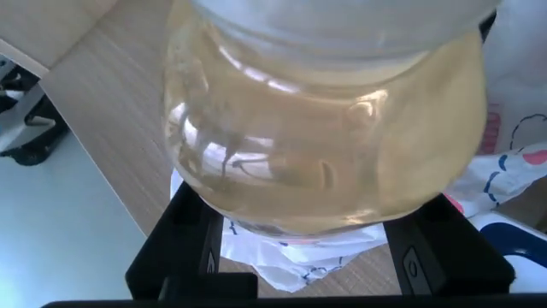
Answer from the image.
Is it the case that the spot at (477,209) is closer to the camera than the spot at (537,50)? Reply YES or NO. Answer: YES
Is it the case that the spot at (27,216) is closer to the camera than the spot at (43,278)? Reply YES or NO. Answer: NO
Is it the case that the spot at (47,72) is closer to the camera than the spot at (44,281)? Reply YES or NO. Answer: YES
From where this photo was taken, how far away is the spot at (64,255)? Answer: 122.5 cm
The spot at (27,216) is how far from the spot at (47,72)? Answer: 131.5 cm
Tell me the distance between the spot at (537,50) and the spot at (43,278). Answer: 164.4 cm
